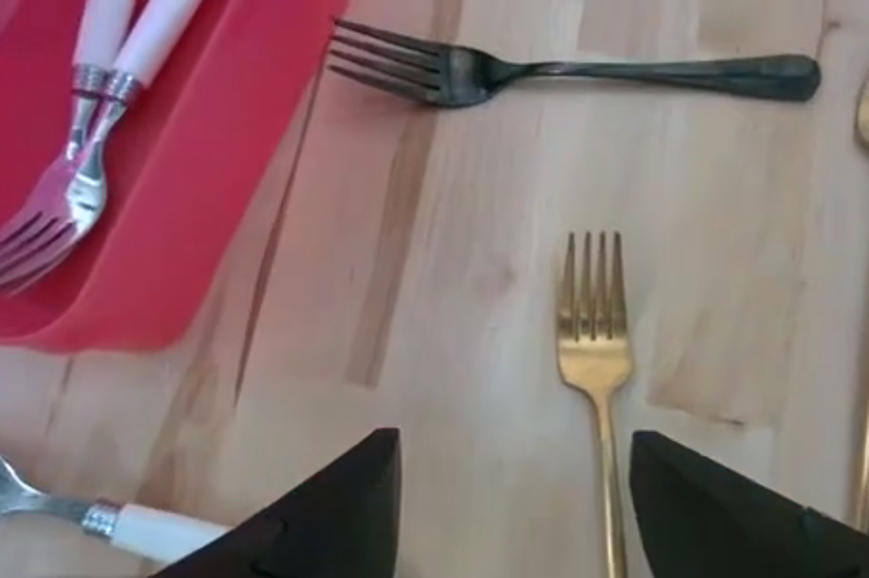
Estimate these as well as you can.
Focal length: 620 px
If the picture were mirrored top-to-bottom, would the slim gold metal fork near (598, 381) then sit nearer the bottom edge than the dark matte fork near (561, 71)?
no
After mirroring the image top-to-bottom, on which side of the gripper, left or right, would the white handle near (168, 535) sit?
left
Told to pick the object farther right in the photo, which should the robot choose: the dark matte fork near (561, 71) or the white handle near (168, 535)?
the dark matte fork
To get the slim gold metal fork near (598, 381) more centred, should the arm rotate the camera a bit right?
yes
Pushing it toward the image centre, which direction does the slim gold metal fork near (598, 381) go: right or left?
left
